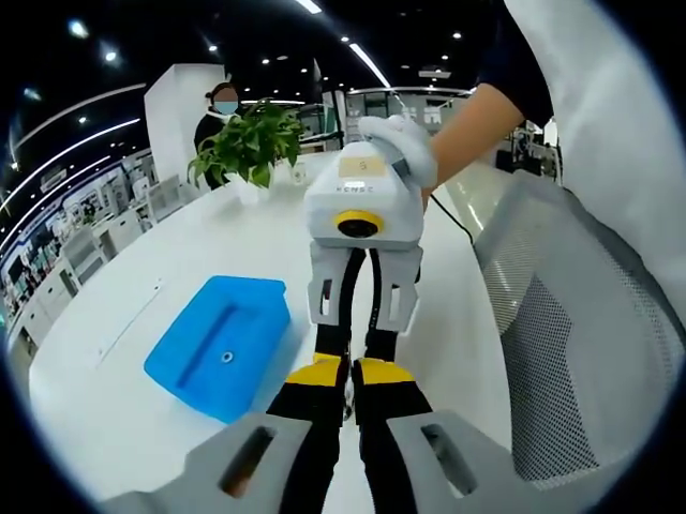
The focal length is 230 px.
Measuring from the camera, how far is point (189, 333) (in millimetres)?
218

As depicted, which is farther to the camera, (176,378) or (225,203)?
(225,203)

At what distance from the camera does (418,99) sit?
4431 mm

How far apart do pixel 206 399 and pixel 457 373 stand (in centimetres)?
25.8

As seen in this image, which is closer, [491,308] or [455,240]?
[491,308]

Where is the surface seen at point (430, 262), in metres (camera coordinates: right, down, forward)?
(0.128, 0.008, 0.336)

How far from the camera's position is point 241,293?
0.273 meters

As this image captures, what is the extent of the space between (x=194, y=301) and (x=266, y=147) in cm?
50.0

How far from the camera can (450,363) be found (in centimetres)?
19.2

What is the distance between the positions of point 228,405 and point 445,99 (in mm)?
6405

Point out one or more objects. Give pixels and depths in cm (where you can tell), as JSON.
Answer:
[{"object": "person", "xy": [217, 107]}, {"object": "potted green plant", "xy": [249, 140], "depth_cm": 52.0}]

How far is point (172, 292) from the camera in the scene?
0.332 meters

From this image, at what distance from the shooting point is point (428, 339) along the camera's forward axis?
0.728ft

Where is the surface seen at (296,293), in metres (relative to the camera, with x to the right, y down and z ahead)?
(-0.072, 0.050, 0.309)

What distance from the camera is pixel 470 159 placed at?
205 mm

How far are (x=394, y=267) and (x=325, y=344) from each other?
0.075m

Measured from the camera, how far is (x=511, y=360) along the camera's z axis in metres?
0.196

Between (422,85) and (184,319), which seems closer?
(184,319)
